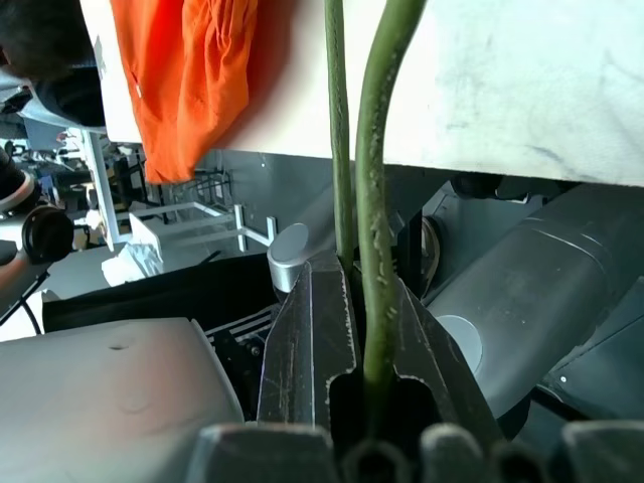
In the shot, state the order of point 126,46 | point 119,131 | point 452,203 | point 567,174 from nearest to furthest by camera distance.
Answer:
1. point 567,174
2. point 126,46
3. point 119,131
4. point 452,203

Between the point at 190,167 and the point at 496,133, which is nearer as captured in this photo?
the point at 496,133

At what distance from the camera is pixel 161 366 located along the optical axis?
29.3 centimetres

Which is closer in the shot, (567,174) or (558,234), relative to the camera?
(567,174)

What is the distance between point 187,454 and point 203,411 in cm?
3.1

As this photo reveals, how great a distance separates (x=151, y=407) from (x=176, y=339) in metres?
0.071

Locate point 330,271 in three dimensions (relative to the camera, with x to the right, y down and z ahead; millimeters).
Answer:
(2, 6, 78)

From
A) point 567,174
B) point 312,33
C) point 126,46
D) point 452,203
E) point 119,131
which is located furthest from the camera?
point 452,203

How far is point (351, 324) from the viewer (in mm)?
65

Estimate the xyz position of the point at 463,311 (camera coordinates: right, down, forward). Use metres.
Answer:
(0.106, 0.053, 0.294)

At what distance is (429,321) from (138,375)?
0.891 ft

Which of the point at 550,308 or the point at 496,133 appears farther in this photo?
the point at 550,308

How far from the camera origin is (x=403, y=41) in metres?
0.059

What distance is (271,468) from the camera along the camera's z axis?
0.042m

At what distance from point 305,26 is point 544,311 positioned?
9.31 inches

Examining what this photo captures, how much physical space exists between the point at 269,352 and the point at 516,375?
25.4 centimetres

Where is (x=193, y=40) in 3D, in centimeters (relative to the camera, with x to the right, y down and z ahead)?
(-6.6, -10.5, 21.0)

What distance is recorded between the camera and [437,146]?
0.121 meters

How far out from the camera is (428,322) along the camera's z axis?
0.068 meters

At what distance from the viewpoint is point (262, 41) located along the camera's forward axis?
0.651 feet

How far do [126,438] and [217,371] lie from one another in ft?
0.264

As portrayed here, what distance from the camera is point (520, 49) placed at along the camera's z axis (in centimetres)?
9.5

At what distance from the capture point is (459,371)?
0.060 meters
